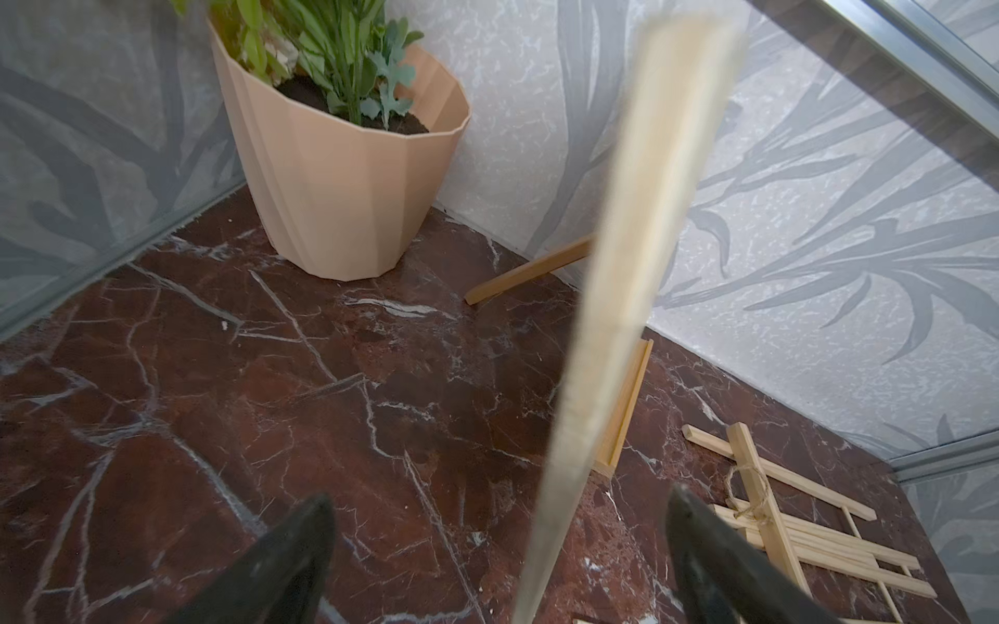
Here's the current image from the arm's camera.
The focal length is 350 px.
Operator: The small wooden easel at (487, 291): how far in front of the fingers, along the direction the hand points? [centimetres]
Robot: 32.2 centimetres
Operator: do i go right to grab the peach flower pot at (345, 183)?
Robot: No
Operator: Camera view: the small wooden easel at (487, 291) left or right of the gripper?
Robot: Left
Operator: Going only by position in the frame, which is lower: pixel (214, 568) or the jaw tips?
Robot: Pixel (214, 568)
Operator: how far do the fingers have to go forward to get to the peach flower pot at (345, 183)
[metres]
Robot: 0.220 metres
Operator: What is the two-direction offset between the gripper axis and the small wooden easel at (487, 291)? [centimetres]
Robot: Left: 1.2 centimetres / down: 8.3 centimetres
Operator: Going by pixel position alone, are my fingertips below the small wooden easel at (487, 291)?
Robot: Yes
